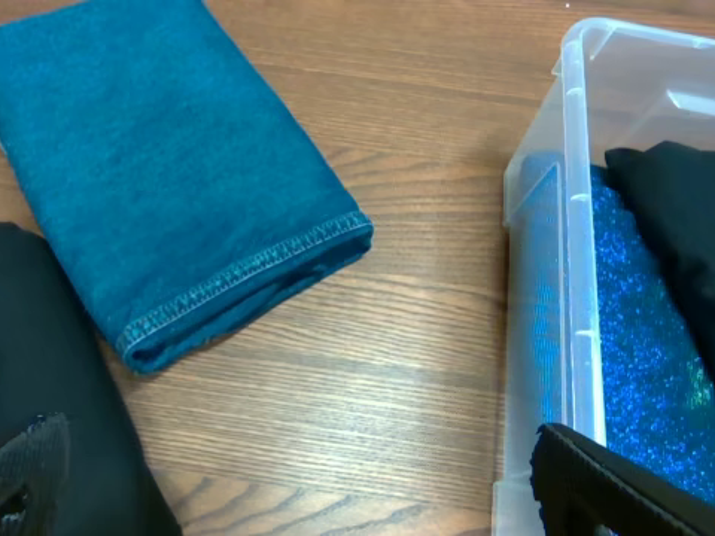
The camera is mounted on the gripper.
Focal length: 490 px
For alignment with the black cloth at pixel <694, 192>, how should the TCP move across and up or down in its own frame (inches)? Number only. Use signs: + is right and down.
(11.1, 1.1)
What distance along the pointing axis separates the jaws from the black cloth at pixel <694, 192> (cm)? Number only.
26.0
